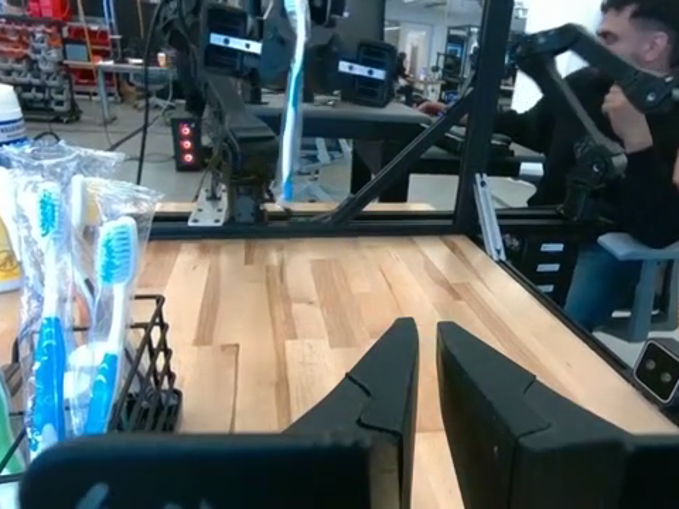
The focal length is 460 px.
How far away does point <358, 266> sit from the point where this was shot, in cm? I'd say 64.2 centimeters.
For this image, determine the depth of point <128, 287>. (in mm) Roughly 224 millimeters.
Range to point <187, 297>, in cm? 54.4 centimeters from the camera.
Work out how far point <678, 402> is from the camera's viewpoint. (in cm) I'd estimate 36.3 centimeters.
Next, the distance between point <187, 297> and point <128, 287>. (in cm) I'd say 33.1 centimeters.
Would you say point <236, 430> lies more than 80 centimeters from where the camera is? No.
